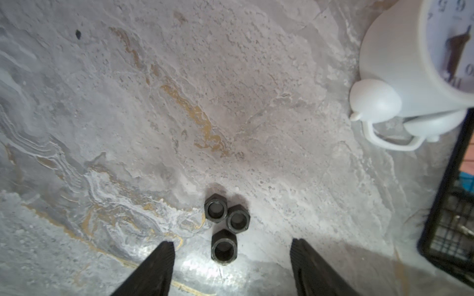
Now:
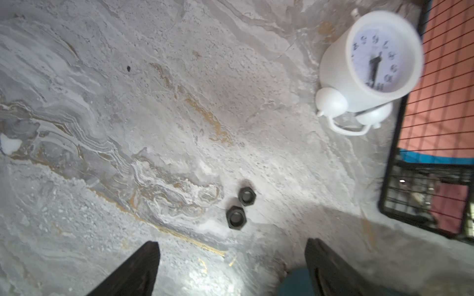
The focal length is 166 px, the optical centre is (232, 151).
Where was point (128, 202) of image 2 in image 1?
[80, 227]
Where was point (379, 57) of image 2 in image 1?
[466, 34]
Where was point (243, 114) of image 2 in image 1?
[245, 111]
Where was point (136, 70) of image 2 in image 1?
[90, 37]
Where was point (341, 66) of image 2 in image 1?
[405, 46]
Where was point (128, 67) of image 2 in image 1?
[78, 33]
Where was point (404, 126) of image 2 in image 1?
[472, 143]
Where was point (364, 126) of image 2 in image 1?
[415, 137]
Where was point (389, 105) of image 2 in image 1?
[463, 112]
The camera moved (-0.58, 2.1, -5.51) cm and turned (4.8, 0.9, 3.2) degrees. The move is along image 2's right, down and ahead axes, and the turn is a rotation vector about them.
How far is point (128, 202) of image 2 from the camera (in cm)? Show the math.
Match in image 1: (80, 227)
Lens distortion: small, but non-square pixels can throw off triangulation
Depth by eye ≈ 17.7 cm
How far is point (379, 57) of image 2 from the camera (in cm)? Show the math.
Match in image 1: (466, 34)
Lens distortion: small, but non-square pixels can throw off triangulation
Depth by eye ≈ 17.1 cm
